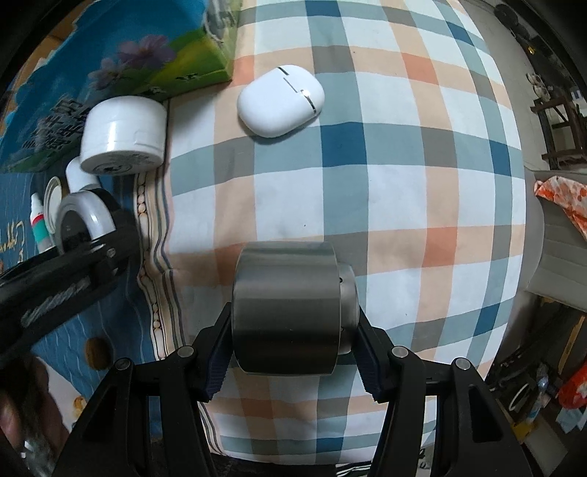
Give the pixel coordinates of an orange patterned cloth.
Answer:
(565, 200)

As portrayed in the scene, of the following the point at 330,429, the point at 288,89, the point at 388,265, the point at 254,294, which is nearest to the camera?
the point at 254,294

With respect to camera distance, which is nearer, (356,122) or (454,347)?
(356,122)

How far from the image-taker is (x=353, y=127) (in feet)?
0.403

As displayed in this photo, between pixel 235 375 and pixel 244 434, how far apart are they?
0.090 m

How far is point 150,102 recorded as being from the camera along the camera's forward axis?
0.336 feet

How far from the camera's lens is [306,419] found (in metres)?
0.163

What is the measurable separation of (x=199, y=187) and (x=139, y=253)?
2.95 inches

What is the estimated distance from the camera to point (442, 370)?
0.061 m

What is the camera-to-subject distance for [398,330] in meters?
0.142

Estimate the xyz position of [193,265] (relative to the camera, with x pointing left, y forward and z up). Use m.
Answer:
(0.067, 0.146, -0.011)

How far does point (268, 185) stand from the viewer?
133 mm

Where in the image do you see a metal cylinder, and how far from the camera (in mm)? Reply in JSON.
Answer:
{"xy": [288, 308], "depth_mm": 86}

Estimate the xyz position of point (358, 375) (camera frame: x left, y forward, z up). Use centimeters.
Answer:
(-5.3, 15.2, -9.9)

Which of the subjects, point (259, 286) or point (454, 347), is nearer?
point (259, 286)

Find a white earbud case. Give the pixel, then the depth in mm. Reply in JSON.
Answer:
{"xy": [281, 101], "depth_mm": 115}

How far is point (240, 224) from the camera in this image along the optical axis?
13.8 centimetres

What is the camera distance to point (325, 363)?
88 mm

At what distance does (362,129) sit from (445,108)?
0.075 meters

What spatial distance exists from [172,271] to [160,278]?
0.045 feet
